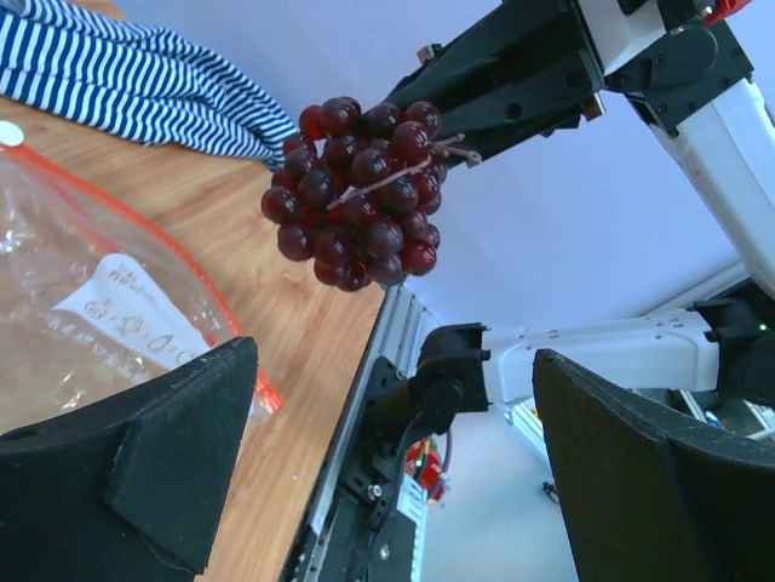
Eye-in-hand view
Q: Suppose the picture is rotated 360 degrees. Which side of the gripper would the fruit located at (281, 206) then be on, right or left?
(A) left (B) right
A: (A) left
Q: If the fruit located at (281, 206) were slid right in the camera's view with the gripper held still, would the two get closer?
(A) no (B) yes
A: (B) yes
